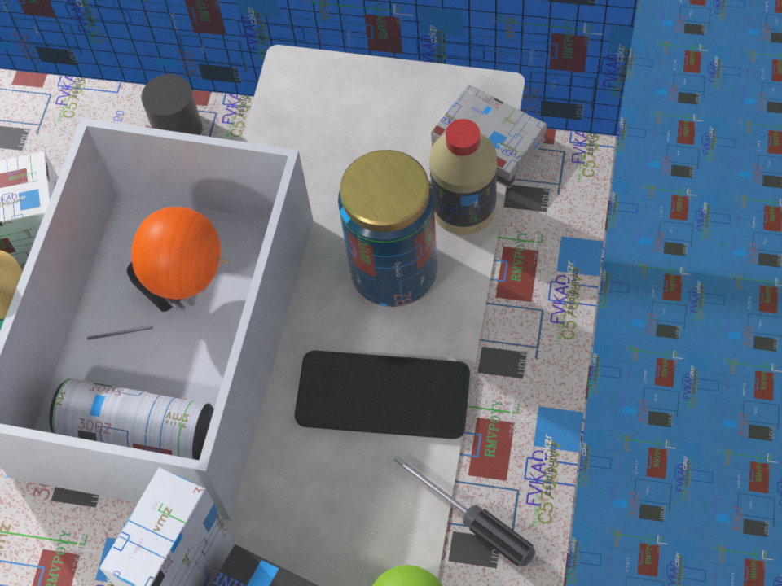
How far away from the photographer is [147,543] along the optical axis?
978 mm

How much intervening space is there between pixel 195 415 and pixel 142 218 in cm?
24.4

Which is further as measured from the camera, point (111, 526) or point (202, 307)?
point (202, 307)

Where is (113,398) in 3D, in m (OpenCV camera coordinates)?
(-0.235, 0.089, 1.152)

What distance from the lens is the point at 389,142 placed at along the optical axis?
1.324 metres

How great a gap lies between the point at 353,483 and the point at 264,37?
0.826 metres

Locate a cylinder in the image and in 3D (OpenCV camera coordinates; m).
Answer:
(171,105), at (-0.208, -0.178, 1.292)

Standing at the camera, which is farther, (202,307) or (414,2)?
(414,2)

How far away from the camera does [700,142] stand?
2.309m

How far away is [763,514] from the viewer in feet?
6.567

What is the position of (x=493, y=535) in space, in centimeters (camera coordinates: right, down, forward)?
(8.4, 19.9, 111.4)

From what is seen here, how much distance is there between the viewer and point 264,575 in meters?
1.047

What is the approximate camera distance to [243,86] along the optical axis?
6.277 ft

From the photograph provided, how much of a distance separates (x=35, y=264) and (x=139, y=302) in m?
0.132

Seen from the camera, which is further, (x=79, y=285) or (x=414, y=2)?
(x=414, y=2)

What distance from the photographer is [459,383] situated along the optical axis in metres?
1.191

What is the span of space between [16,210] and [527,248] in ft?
1.530

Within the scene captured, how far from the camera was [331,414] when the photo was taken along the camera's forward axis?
3.886 ft
